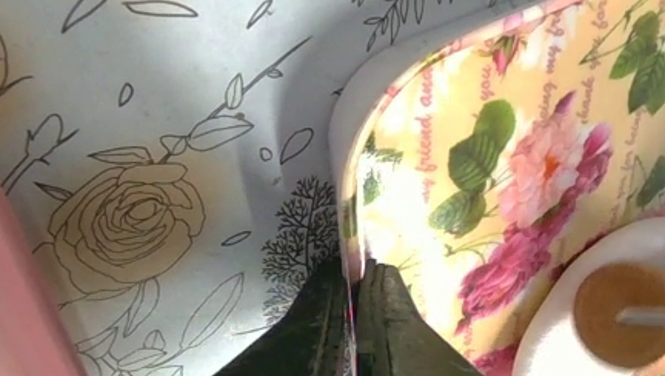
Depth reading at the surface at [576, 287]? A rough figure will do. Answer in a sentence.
That's 0.20 m.

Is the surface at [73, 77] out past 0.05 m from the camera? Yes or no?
yes

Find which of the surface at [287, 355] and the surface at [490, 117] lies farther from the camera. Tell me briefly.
The surface at [490, 117].

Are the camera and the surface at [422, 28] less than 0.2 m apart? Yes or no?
yes

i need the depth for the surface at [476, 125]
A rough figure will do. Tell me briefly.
Maybe 0.15 m.

